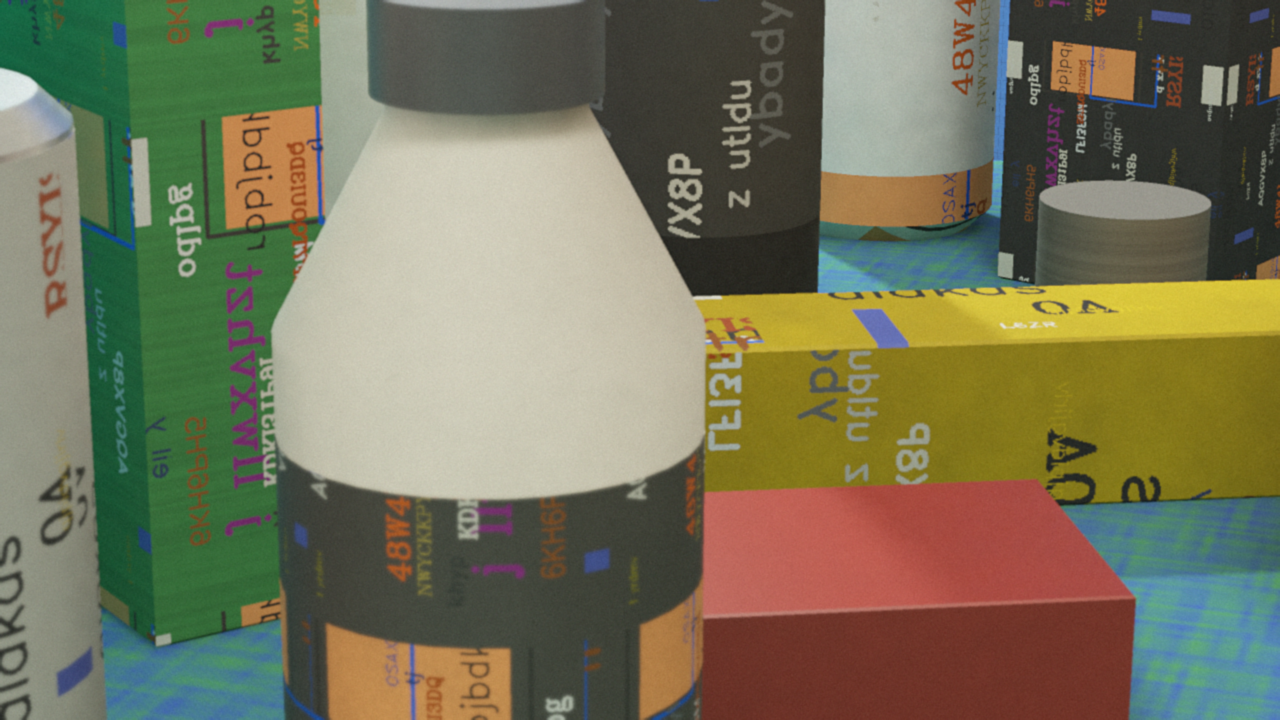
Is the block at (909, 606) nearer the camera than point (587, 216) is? no
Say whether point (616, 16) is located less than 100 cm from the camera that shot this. yes
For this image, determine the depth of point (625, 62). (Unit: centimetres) roughly 64.0 cm
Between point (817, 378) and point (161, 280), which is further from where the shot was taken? point (817, 378)
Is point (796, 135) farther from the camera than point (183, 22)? yes
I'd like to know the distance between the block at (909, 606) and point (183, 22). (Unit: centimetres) roughly 16.2 cm
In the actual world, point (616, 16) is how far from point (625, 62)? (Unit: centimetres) roughly 1.1 cm
